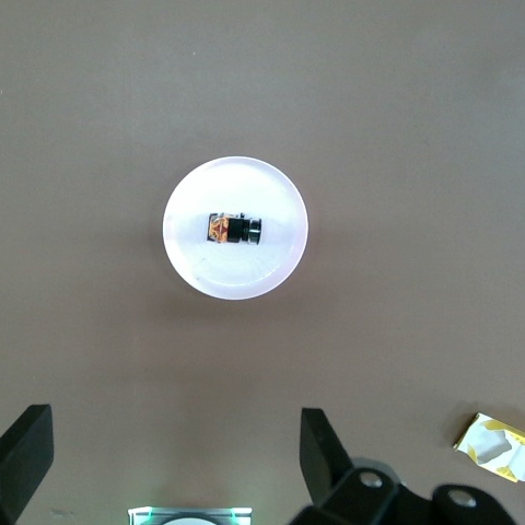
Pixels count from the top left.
<question>With fingertips that can travel 690 mm in a straight line, would the gripper manage to reach the orange switch @ (233,230)?</question>
<answer>Yes</answer>
<question>Do the gripper's fingertips sit more than 200 mm away from the small pale pink plate @ (189,264), measured in a straight line?</question>
<answer>Yes</answer>
